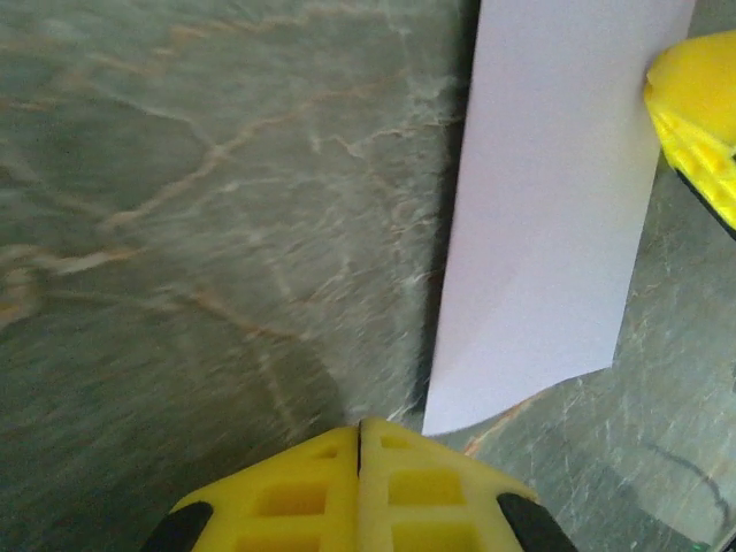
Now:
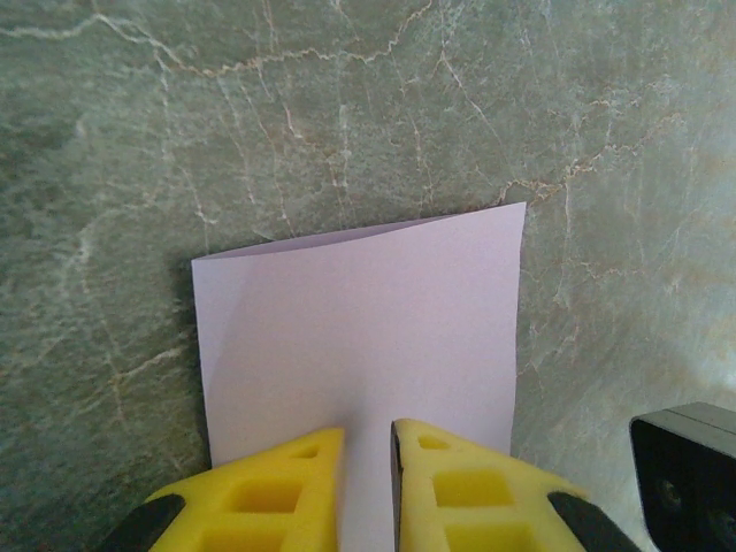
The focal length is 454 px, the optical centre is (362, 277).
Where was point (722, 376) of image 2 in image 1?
out of view
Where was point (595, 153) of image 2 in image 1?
out of view
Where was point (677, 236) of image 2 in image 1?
out of view
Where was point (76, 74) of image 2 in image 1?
out of view
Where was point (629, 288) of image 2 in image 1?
out of view
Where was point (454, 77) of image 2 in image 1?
out of view
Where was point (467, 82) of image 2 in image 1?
out of view
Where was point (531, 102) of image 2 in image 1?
out of view
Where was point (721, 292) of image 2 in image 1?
out of view
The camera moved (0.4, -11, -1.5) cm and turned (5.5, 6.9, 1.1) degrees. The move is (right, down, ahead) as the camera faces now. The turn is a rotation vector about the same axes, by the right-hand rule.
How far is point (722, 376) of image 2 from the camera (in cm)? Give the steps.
Match in image 1: out of view, so can't triangulate
Depth ≈ 40.6 cm
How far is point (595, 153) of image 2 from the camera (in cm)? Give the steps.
Match in image 1: out of view, so can't triangulate
Depth ≈ 16.1 cm
